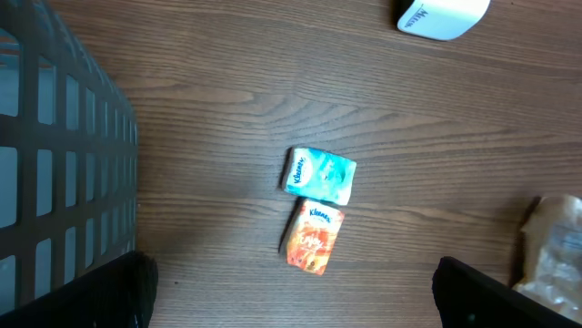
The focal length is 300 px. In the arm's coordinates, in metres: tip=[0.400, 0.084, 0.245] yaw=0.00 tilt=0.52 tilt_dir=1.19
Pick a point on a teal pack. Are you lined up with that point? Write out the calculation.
Teal pack: pixel (318, 178)
Where the gripper would land: (246, 198)
Gap right in the picture ≈ 0.077 m
Gap up in the picture ≈ 0.024 m
Picture right, in the arm's axes = (cos(yaw), sin(yaw)) = (cos(0.00), sin(0.00)) = (1.000, 0.000)
Picture up, in the arm's axes = (-sin(yaw), cos(yaw)) = (0.000, 1.000)
Move = gap right × picture right + gap up × picture up = 0.077 × (1.000, 0.000) + 0.024 × (0.000, 1.000) = (0.077, 0.024) m
New position = tip + move = (0.400, 0.084) + (0.077, 0.024) = (0.477, 0.108) m
Distance to move = √(0.077² + 0.024²) = 0.081 m
Lined up (within 0.02 m)? 0.081 ≥ 0.02, so no
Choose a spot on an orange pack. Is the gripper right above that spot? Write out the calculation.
Orange pack: pixel (312, 235)
Where the gripper would land: (246, 198)
Gap right in the picture ≈ 0.072 m
Gap up in the picture ≈ -0.039 m
Picture right, in the arm's axes = (cos(yaw), sin(yaw)) = (cos(0.00), sin(0.00)) = (1.000, 0.000)
Picture up, in the arm's axes = (-sin(yaw), cos(yaw)) = (0.000, 1.000)
Move = gap right × picture right + gap up × picture up = 0.072 × (1.000, 0.000) + (-0.039) × (0.000, 1.000) = (0.072, -0.039) m
New position = tip + move = (0.400, 0.084) + (0.072, -0.039) = (0.472, 0.045) m
Distance to move = √(0.072² + (-0.039)²) = 0.082 m
Lined up (within 0.02 m)? 0.082 ≥ 0.02, so no
